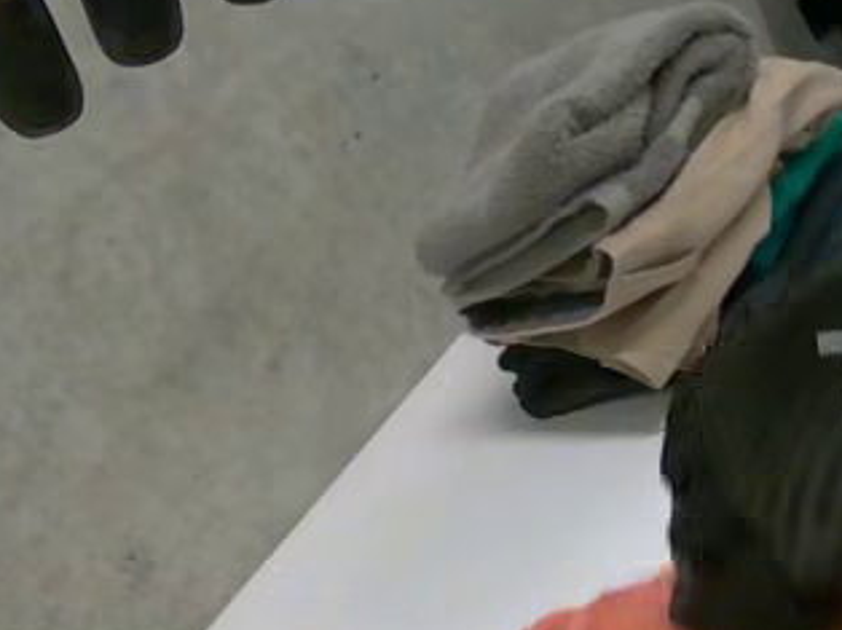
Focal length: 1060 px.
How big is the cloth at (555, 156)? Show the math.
Physical span ~ 23.5 cm
Edges: (421, 263), (733, 14)
Span in pixels = sqrt((733 - 421)**2 + (263 - 14)**2) = 399 px
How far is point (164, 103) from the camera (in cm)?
85.1
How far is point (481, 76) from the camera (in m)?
1.14
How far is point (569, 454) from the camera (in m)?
0.64
